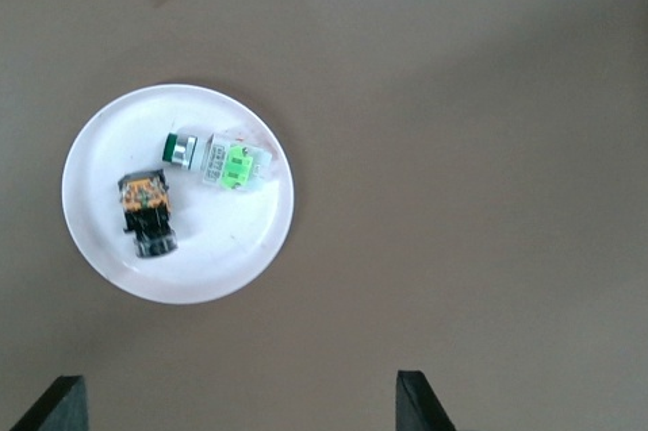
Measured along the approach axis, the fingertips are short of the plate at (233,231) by 289 millimeters.
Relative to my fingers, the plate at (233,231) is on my left.
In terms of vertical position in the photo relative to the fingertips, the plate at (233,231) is further up.
